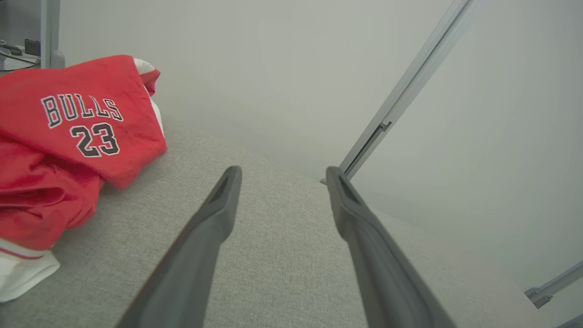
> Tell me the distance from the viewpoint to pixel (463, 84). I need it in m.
about 0.605 m
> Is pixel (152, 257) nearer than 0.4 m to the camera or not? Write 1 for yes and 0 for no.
1
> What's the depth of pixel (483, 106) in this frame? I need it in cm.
about 62.5 cm
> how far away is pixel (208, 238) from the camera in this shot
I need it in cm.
about 7.1 cm
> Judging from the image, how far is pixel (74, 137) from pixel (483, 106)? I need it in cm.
about 87.7 cm
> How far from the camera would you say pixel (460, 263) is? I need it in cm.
about 45.0 cm
